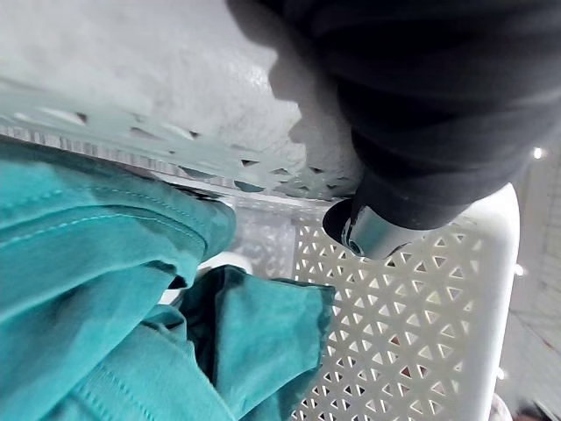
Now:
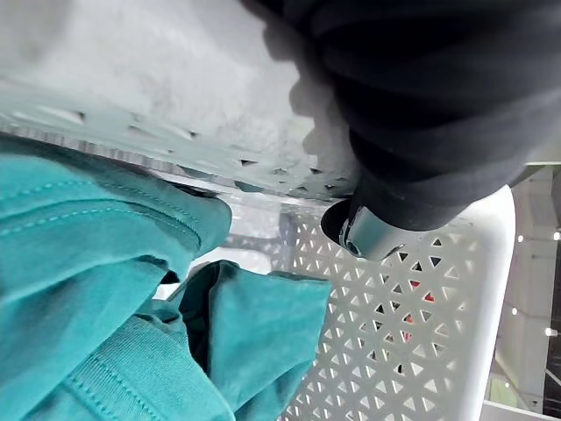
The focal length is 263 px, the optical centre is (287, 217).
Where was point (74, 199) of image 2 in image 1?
moved
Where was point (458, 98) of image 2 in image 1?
on the gripper
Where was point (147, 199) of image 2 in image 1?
moved
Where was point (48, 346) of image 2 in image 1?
moved
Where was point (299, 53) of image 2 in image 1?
moved
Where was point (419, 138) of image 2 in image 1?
on the gripper
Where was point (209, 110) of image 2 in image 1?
moved
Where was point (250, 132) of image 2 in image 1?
moved
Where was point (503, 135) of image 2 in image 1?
on the gripper
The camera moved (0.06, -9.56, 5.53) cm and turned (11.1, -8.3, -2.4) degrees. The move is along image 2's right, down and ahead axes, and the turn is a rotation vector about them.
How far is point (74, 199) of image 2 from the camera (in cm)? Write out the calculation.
Match in image 1: it moved, so can't triangulate
Depth ≈ 6.6 cm
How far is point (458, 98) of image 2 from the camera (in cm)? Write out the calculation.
Match in image 1: it moves with the camera, so can't triangulate
Depth ≈ 4.2 cm
